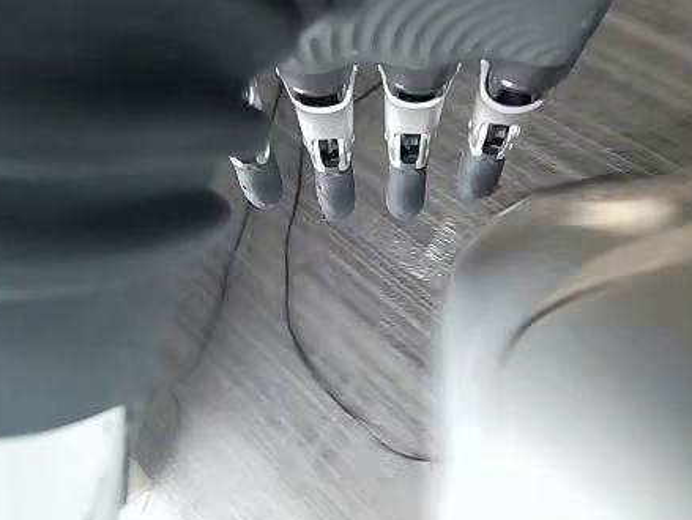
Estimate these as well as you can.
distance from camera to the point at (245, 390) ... 109.5 cm
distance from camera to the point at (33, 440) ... 5.8 cm
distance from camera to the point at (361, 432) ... 90.4 cm
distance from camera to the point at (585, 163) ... 58.4 cm
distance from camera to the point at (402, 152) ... 18.7 cm
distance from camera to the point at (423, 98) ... 16.4 cm
